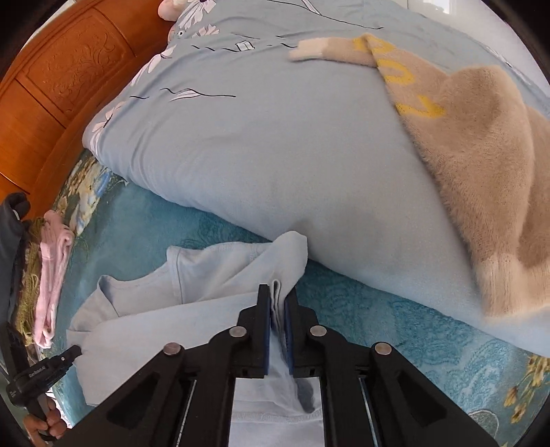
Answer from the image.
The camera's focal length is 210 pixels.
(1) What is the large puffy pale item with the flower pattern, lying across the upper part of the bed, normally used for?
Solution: It is bedding, used for comfort when resting or sleeping.
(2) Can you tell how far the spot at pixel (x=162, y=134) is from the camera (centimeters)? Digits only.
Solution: 20.5
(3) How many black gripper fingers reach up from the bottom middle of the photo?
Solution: Two.
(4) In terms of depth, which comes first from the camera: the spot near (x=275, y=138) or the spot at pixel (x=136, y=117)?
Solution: spot near (x=275, y=138)
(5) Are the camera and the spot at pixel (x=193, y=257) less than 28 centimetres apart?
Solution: Yes.
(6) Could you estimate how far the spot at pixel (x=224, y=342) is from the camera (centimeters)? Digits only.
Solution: 7.1
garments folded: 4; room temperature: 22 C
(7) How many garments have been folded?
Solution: 4 garments
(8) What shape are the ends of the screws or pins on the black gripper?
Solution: They are round.
